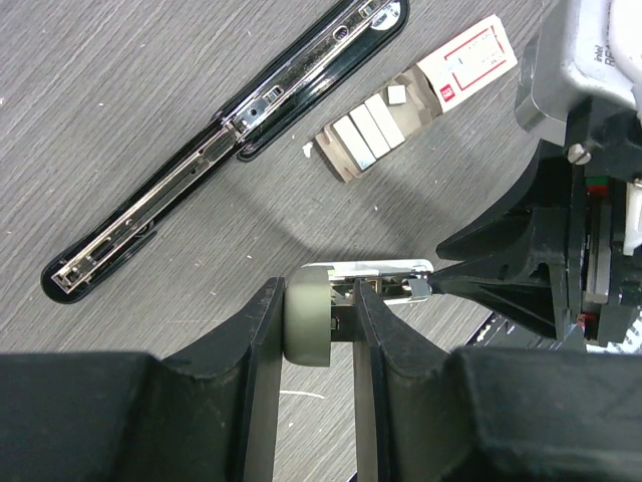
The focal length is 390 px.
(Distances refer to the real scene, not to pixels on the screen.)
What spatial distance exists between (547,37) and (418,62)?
15.6cm

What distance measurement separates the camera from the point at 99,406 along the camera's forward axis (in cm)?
3.2

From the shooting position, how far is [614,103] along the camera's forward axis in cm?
9.8

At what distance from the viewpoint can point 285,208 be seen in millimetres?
269

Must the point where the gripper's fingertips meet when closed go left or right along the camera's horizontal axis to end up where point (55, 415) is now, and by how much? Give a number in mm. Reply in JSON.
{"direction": "left", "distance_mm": 19}

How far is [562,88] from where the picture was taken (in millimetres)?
102

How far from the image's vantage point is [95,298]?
9.93 inches

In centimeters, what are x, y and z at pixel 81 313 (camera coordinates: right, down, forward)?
(-15.4, 4.6, 25.2)

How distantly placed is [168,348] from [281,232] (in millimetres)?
110

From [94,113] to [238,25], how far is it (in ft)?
0.345

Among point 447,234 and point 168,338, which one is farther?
point 447,234

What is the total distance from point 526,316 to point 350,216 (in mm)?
126

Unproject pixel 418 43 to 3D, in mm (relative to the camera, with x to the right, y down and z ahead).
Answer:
(68, -139, 273)

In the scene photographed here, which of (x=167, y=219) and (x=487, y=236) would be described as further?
(x=167, y=219)

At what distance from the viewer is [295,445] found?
11.42 inches

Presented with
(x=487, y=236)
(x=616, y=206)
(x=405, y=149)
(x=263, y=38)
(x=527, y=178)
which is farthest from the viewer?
(x=405, y=149)

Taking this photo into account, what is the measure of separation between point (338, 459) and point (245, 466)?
253 mm

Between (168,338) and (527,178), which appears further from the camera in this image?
(168,338)

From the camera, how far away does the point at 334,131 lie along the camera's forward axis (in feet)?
0.869

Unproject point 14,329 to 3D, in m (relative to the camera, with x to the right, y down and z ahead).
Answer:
(-0.193, 0.055, 0.245)

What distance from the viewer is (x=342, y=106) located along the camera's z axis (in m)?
0.269

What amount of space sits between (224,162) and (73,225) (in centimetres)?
10.3

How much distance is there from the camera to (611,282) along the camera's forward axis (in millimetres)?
139

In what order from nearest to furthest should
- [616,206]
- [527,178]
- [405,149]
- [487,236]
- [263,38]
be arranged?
1. [616,206]
2. [527,178]
3. [487,236]
4. [263,38]
5. [405,149]

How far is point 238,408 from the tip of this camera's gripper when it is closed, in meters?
0.088

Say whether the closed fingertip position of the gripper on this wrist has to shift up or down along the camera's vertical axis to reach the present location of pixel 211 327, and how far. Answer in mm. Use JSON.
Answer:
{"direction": "down", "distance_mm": 41}

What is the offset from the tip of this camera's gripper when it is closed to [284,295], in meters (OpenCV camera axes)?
(-0.010, 0.001, -0.018)
